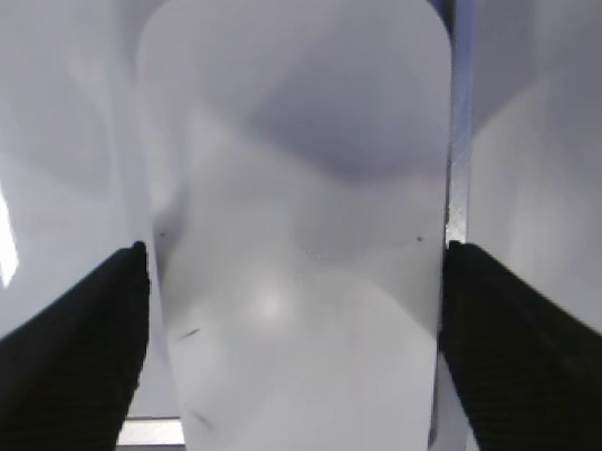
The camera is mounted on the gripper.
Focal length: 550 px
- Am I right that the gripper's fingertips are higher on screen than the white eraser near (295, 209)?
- No.
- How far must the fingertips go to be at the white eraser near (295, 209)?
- Distance is 0.018 m.
